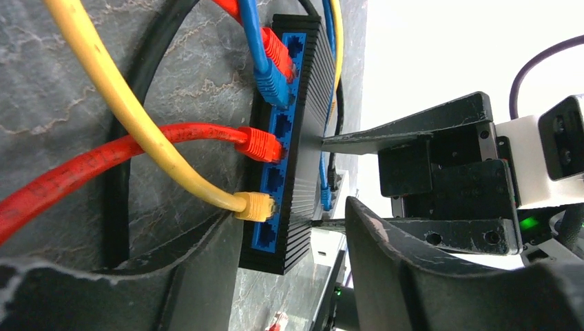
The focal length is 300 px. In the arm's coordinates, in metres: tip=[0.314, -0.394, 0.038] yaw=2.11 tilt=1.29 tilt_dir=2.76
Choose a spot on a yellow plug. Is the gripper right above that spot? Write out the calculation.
Yellow plug: at (258, 212)
Spot straight below the gripper: (272, 201)
Error right in the picture ≈ -0.019 m
Error up in the picture ≈ 0.002 m
Picture right, in the arm's axes = (cos(yaw), sin(yaw)) = (cos(2.11), sin(2.11)) = (-0.513, 0.858)
Picture up, in the arm's axes = (-sin(yaw), cos(yaw)) = (-0.858, -0.513)
Move = error right * picture right + error up * picture up = -0.019 * (-0.513, 0.858) + 0.002 * (-0.858, -0.513) = (0.008, -0.017) m
Goal = tip + move = (0.314, -0.394) + (0.008, -0.017) = (0.322, -0.411) m
Distance to move = sqrt(0.008^2 + (-0.017)^2) = 0.019 m
Lined up (within 0.02 m)? 0.019 < 0.02, so yes
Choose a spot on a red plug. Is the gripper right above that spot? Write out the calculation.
Red plug: at (260, 147)
Spot straight below the gripper: (272, 201)
Error right in the picture ≈ -0.006 m
Error up in the picture ≈ 0.028 m
Picture right, in the arm's axes = (cos(yaw), sin(yaw)) = (cos(2.11), sin(2.11)) = (-0.513, 0.858)
Picture up, in the arm's axes = (-sin(yaw), cos(yaw)) = (-0.858, -0.513)
Move = error right * picture right + error up * picture up = -0.006 * (-0.513, 0.858) + 0.028 * (-0.858, -0.513) = (-0.021, -0.020) m
Goal = tip + move = (0.314, -0.394) + (-0.021, -0.020) = (0.293, -0.414) m
Distance to move = sqrt((-0.021)^2 + (-0.020)^2) = 0.029 m
Lined up (within 0.02 m)? 0.029 >= 0.02, so no
